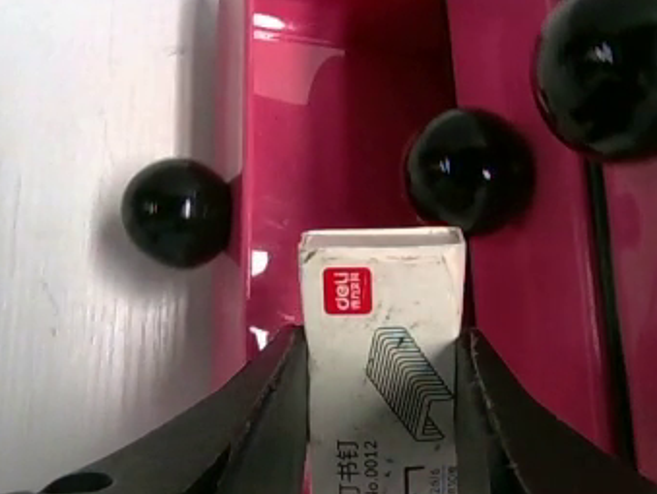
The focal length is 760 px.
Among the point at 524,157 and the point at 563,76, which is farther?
the point at 524,157

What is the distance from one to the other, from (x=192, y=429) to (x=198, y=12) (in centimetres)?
19.8

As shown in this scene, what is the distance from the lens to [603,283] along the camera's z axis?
5.41 inches

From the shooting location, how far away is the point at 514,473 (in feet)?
0.254

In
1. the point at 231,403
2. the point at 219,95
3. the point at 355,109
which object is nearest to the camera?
the point at 231,403

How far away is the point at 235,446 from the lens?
0.090 m

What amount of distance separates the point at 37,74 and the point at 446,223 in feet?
0.476

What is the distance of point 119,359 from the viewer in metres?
0.233

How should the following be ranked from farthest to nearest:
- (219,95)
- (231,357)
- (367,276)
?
1. (219,95)
2. (231,357)
3. (367,276)

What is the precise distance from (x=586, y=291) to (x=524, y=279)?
0.024 metres

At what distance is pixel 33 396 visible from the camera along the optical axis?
22.5 centimetres

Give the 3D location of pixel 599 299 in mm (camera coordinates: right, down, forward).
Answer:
(51, 10, 138)

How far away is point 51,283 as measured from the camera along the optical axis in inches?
9.14

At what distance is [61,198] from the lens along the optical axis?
23.8cm

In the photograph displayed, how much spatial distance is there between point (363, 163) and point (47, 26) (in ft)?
0.353

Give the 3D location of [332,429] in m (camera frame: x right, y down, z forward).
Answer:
(0.001, 0.033, 0.138)

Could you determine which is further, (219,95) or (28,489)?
(219,95)

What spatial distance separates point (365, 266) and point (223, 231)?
8.1cm

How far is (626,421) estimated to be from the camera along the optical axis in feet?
0.430

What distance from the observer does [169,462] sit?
85mm

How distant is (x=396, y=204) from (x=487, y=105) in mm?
79

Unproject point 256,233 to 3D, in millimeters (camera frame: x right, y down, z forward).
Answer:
(-22, -4, 247)

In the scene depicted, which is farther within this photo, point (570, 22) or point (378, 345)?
point (378, 345)
